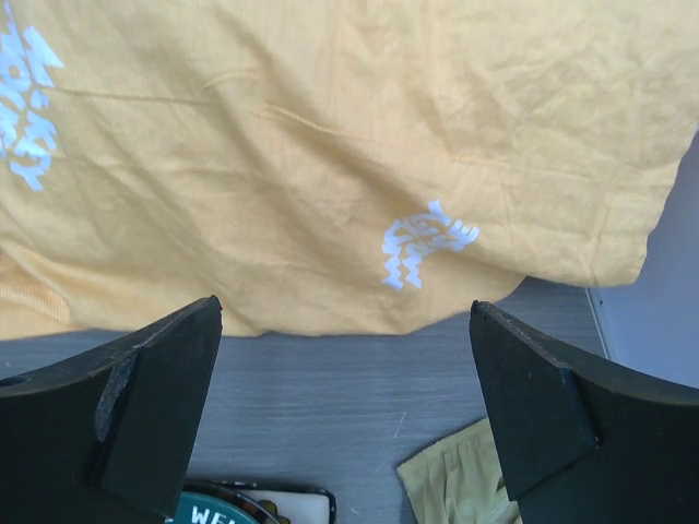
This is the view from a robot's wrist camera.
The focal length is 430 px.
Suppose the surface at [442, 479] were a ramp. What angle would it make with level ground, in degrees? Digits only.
57

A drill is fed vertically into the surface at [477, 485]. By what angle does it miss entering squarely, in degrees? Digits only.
28

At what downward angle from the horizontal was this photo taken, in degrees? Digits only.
60

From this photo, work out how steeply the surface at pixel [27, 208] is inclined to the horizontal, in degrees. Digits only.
47

